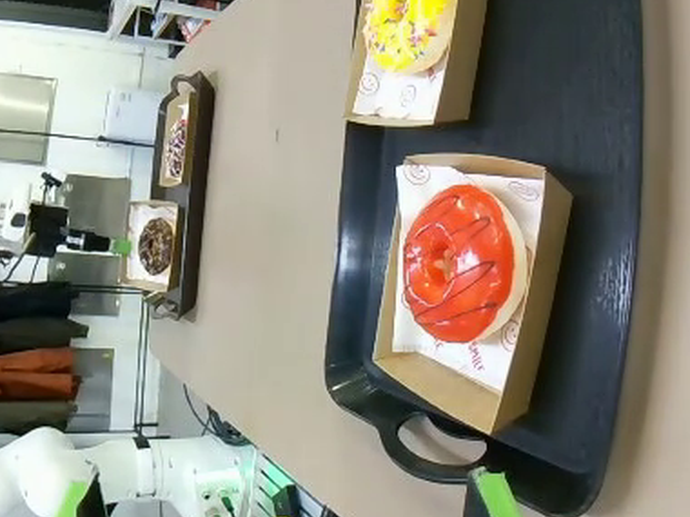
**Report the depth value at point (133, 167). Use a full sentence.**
Point (133, 167) is at a depth of 4262 millimetres.

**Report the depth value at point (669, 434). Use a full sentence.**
Point (669, 434) is at a depth of 284 millimetres.

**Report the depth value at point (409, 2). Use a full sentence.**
Point (409, 2) is at a depth of 446 millimetres.

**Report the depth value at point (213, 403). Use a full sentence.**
Point (213, 403) is at a depth of 870 millimetres.

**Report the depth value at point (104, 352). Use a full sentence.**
Point (104, 352) is at a depth of 4305 millimetres.

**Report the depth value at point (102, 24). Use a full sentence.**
Point (102, 24) is at a depth of 4106 millimetres.

